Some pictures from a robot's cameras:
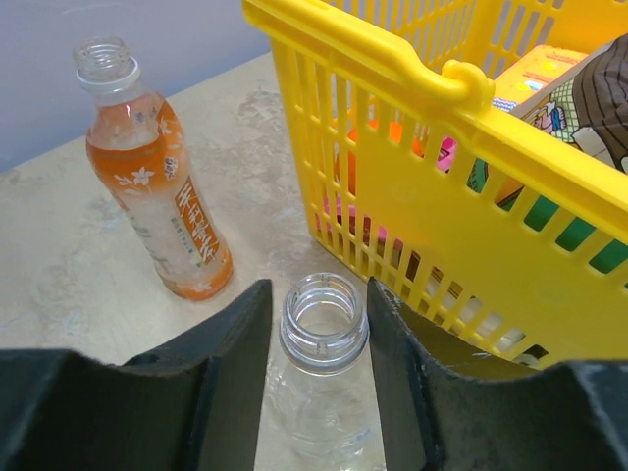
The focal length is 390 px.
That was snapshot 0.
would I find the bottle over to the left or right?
Left.
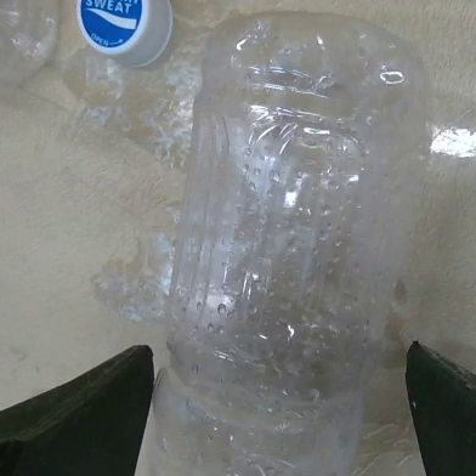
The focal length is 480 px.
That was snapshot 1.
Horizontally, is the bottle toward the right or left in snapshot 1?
Right.
